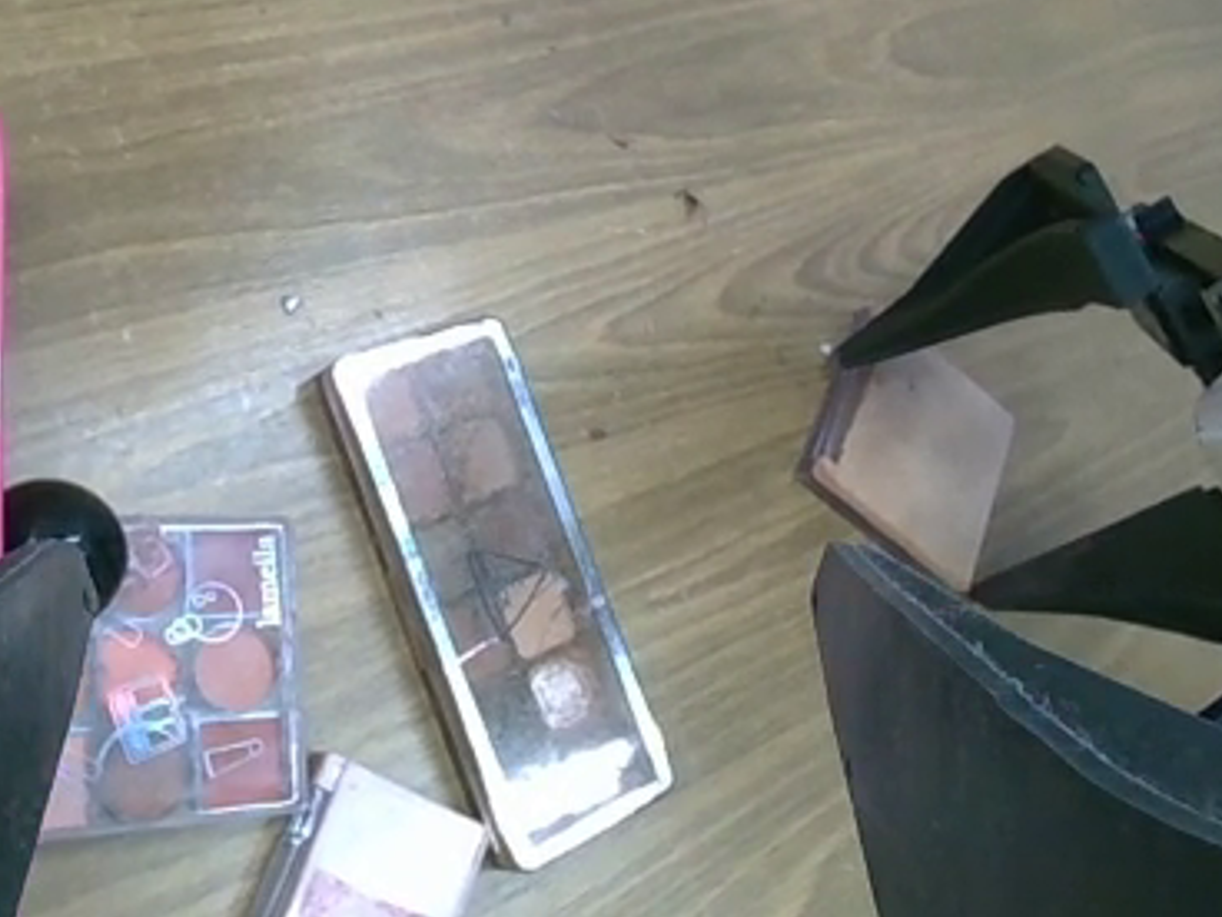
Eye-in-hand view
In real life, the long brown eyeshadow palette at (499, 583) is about five inches long.
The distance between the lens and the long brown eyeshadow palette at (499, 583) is thirteen inches.
